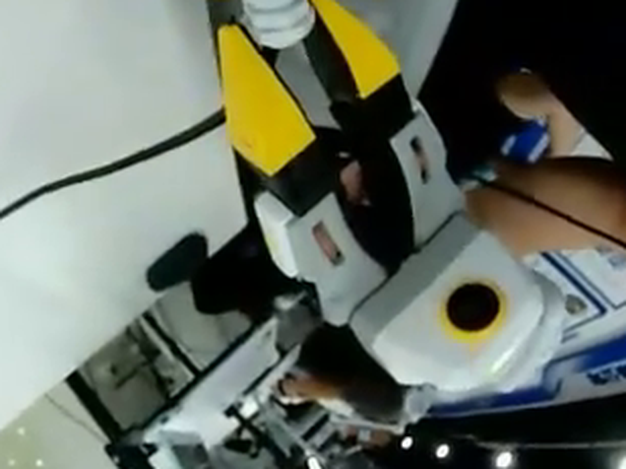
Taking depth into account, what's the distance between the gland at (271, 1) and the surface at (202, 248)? Looks like 49.4 cm.
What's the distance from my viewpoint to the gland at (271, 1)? Approximately 10.9 cm.
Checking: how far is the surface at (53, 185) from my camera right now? Around 30.7 cm.
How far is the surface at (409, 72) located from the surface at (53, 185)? Roughly 31.0 cm in a straight line.
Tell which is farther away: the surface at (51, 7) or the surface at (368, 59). The farther one is the surface at (51, 7).
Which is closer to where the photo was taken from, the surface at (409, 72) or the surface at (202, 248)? The surface at (409, 72) is in front.
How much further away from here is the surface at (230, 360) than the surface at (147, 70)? by 30.0 cm
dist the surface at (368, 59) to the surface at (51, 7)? My estimate is 20.2 cm.
